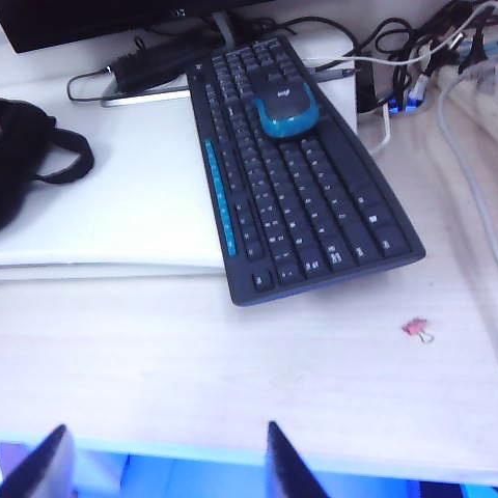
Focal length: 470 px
gripper lateral delta to the tiny pink clip seen at column 415, row 329 (centimetres; count right as positive)	16.0
gripper lateral delta to the blue mouse seen at column 285, row 109 (centimetres; positive means right)	6.6
gripper lateral delta to the keyboard seen at column 295, row 176 (centimetres; count right as positive)	7.2
fingertip approach offset of the blue mouse seen at column 285, row 109 (centimetres)	38.7
remaining stroke from the fingertips to the tiny pink clip seen at column 415, row 329 (centimetres)	22.4
forward distance from the jaw tips along the tool axis to the keyboard seen at column 295, row 176 (centimetres)	33.1
